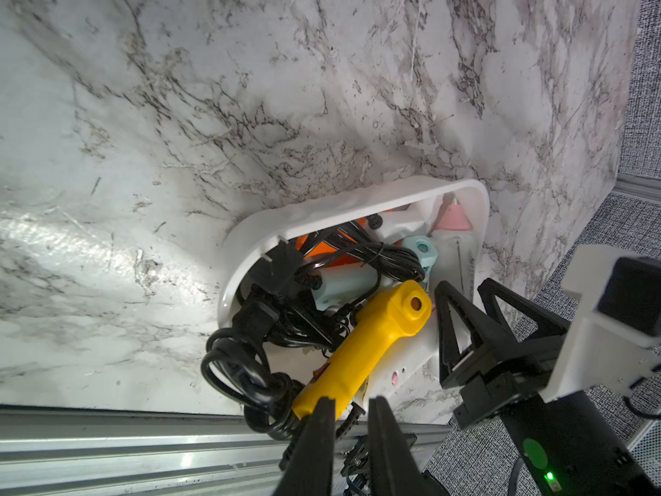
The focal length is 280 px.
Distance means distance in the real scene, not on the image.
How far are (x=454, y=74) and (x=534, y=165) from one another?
234 millimetres

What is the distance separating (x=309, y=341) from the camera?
0.179 meters

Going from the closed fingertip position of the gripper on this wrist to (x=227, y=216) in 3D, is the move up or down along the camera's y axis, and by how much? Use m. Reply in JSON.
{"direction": "up", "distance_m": 0.072}

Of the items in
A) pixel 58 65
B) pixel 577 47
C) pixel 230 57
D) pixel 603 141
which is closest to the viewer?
pixel 58 65

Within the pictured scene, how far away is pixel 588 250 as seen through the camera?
0.143 meters

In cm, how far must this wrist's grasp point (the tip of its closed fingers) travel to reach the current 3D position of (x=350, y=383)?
5.8

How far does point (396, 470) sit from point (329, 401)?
0.107 feet

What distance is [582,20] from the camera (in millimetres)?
308

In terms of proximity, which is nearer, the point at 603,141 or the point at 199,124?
the point at 199,124

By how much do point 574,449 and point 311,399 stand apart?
0.151 meters

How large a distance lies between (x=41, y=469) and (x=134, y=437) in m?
0.050

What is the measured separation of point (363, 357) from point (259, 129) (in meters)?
0.147

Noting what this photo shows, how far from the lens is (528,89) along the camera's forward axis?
30.8 centimetres

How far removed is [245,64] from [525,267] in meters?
0.592

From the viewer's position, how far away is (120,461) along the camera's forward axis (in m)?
0.228

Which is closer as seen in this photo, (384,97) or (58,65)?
(58,65)

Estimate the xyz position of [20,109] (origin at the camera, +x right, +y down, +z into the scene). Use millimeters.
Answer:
(-134, -56, 131)

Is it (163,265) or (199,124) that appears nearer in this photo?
(199,124)

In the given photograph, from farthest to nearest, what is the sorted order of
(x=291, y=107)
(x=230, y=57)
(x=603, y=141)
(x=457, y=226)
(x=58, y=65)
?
1. (x=603, y=141)
2. (x=457, y=226)
3. (x=291, y=107)
4. (x=230, y=57)
5. (x=58, y=65)

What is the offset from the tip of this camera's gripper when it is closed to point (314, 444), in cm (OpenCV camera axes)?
(-1.0, -0.5, -2.4)

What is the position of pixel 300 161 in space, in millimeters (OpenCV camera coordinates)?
(-20, -59, 205)

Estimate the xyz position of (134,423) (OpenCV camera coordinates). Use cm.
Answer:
(-15.1, 12.8, 22.3)

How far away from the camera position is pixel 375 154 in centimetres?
23.6

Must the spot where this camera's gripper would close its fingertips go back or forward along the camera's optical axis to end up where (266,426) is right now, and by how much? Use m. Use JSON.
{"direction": "forward", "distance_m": 0.047}

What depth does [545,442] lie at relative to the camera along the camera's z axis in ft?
0.515

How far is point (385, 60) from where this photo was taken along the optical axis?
206 mm

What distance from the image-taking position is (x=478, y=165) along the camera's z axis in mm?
317
